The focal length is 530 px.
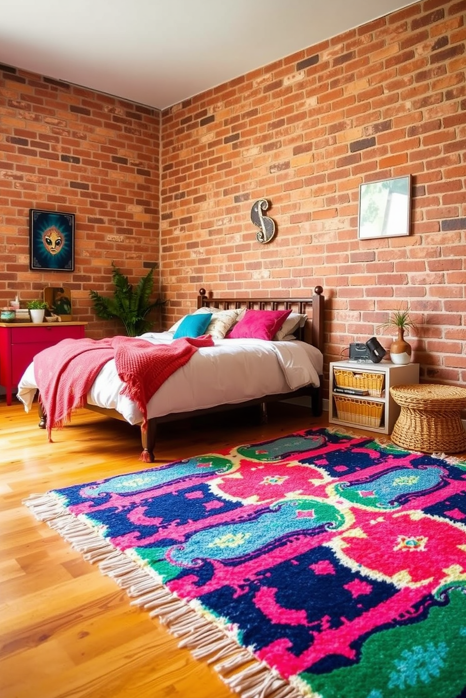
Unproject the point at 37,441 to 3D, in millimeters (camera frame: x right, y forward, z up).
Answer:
(-1262, 3445, -598)

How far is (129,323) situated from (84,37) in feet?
8.82

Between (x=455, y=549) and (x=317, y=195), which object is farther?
(x=317, y=195)

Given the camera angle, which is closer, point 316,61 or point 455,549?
point 455,549

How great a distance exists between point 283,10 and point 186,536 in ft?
12.2

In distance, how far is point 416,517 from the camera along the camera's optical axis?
7.27ft

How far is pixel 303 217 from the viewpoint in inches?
178

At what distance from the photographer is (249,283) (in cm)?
506

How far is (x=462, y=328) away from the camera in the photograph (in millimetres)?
3543

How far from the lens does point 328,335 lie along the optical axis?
4390mm

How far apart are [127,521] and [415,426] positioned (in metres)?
1.85

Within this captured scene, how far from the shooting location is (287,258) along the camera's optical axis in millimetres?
4694

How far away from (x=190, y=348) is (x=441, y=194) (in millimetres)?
2009

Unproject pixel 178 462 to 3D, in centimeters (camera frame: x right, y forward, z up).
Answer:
(-31, 300, -64)

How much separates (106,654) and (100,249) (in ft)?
15.9

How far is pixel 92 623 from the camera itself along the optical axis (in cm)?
151

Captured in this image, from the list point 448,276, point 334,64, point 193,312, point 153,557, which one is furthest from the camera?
point 193,312

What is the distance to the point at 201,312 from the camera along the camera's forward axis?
4917 mm

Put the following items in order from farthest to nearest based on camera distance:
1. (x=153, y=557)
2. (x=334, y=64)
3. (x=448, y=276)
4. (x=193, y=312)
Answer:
(x=193, y=312) > (x=334, y=64) > (x=448, y=276) > (x=153, y=557)

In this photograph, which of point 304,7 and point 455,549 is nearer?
point 455,549

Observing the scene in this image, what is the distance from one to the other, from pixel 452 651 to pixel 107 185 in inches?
213

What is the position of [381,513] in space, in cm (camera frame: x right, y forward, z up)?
(63, 226, -70)

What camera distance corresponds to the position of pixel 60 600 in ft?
5.36
